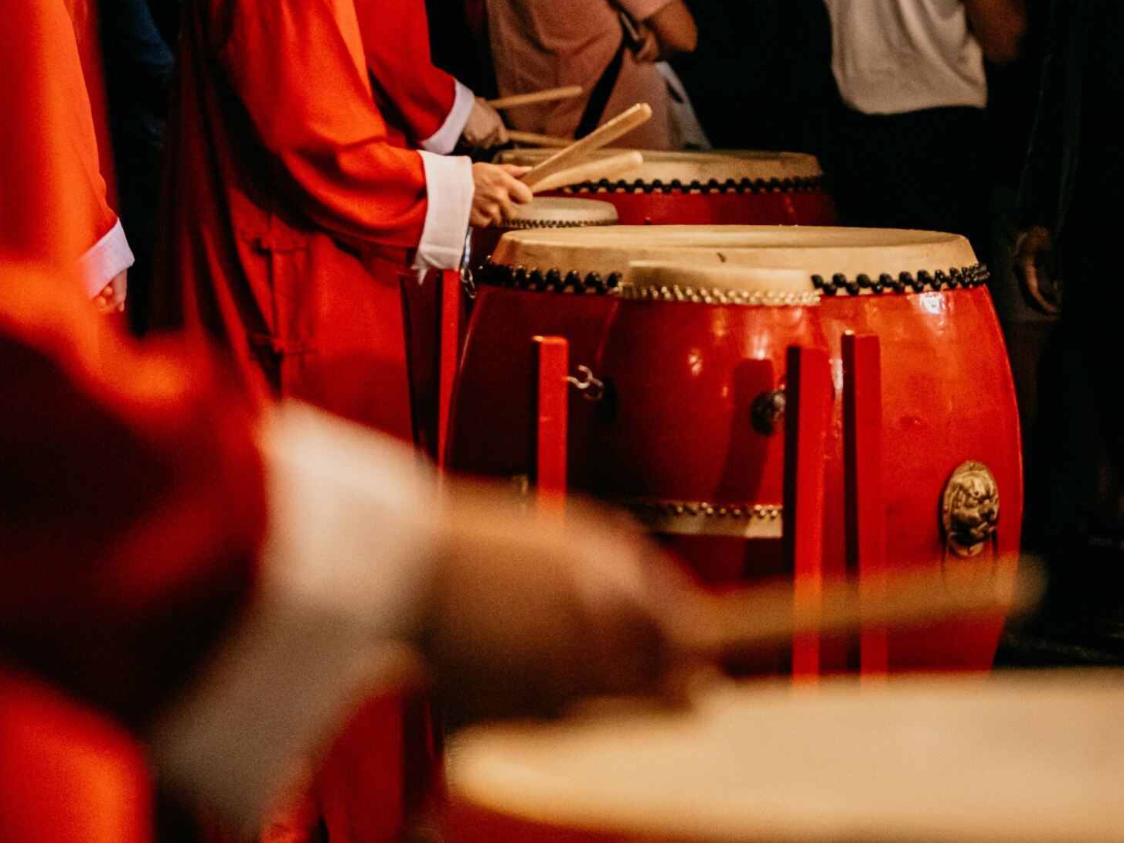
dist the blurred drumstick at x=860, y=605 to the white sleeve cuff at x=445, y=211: 1.44 meters.
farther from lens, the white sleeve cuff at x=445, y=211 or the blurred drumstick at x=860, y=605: The white sleeve cuff.
